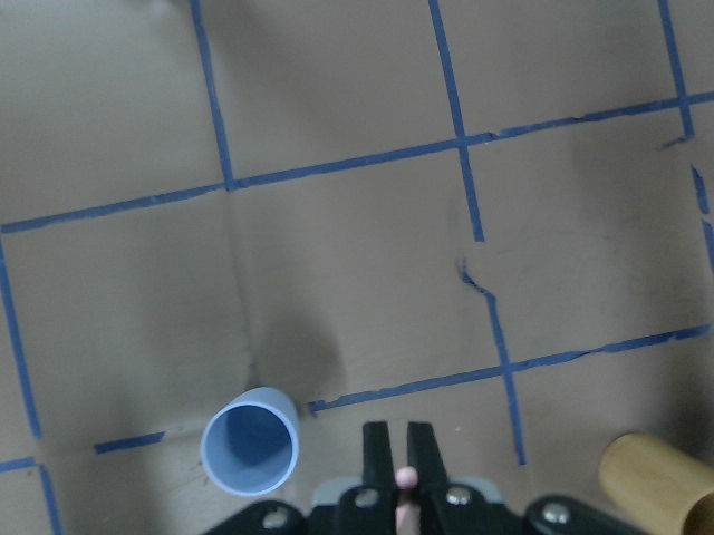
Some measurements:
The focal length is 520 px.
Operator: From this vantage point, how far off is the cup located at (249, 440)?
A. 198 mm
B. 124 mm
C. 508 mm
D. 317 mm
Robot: C
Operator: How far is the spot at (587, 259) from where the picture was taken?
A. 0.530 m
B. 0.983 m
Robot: A
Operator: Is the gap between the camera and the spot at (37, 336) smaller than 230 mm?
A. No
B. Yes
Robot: A
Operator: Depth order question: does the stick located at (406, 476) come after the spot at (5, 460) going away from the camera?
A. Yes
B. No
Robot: B
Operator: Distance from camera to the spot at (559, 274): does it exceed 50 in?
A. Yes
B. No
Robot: B
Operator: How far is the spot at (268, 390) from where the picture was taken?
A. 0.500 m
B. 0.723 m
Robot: A
